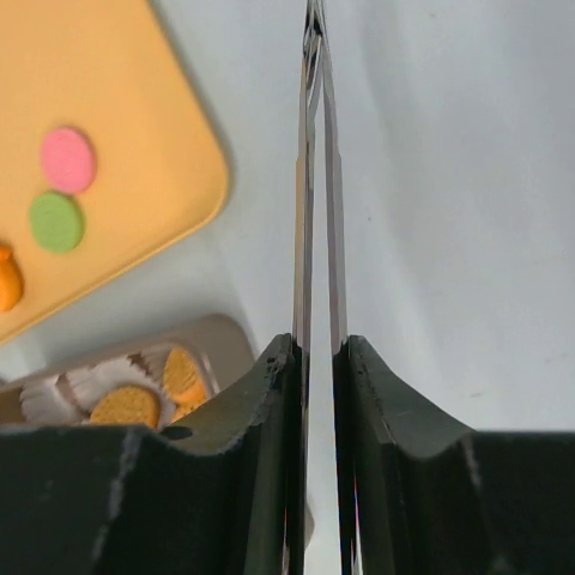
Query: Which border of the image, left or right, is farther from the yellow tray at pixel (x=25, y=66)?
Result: right
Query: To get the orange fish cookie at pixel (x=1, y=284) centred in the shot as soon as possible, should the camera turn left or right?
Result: left
